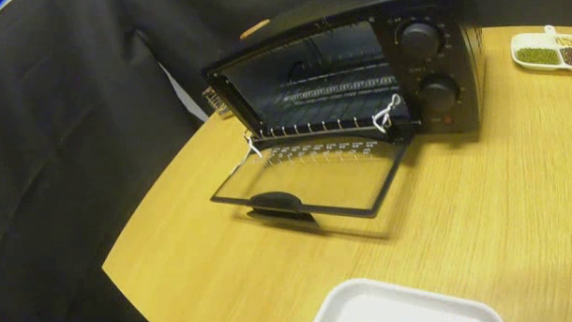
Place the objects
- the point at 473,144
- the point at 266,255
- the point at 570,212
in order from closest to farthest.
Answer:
the point at 570,212 → the point at 473,144 → the point at 266,255

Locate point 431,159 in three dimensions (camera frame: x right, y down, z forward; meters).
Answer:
(0.157, -0.006, 0.310)

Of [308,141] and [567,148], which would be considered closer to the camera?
[567,148]

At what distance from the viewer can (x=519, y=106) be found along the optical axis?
0.940 ft

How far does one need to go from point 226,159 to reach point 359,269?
42.7 centimetres

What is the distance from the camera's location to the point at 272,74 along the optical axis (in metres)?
0.52

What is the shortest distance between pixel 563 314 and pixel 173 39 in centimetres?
130.6

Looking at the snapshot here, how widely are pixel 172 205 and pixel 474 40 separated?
2.131 ft

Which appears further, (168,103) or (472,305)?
(168,103)

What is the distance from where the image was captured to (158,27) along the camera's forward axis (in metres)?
1.02

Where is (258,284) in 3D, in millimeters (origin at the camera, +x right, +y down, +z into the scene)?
(-38, 158, 327)

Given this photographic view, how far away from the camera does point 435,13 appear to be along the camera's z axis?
0.692 feet

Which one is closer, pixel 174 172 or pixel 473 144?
pixel 473 144

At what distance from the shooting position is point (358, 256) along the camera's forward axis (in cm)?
27.8

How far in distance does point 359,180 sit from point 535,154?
201 millimetres

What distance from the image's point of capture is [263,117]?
1.615 ft

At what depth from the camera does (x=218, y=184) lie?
576 millimetres

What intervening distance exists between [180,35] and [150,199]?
68.3cm

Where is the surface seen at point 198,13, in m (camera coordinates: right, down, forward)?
(-0.342, -0.588, 0.922)

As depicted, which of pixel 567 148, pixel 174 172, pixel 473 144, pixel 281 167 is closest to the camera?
pixel 567 148

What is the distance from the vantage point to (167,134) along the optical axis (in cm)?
109.7

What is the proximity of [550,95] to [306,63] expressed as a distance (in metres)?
0.42

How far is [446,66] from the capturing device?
0.25 meters
